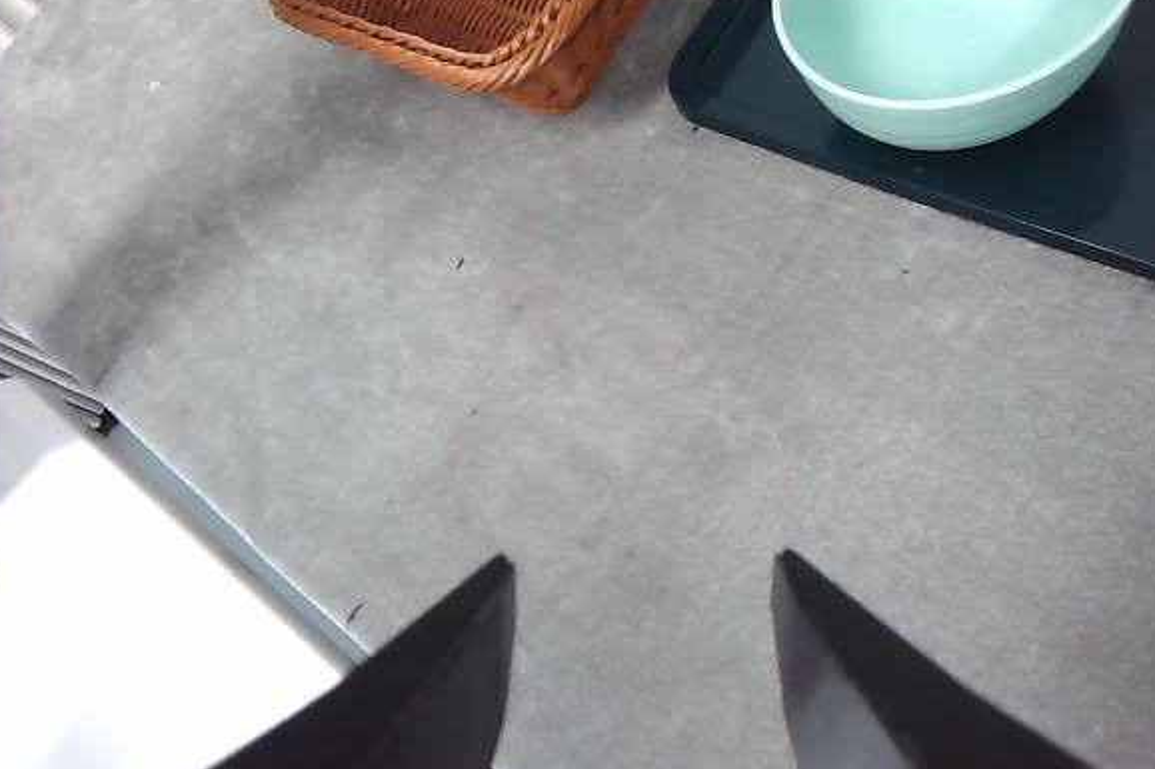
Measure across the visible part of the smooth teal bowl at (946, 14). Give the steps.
Real size ≈ 11.0 cm
Edges: (774, 19), (1124, 19)
Size in pixels = 1124 − 774 = 350 px
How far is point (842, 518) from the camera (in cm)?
30.3
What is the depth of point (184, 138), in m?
0.533
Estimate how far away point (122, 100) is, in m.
0.576
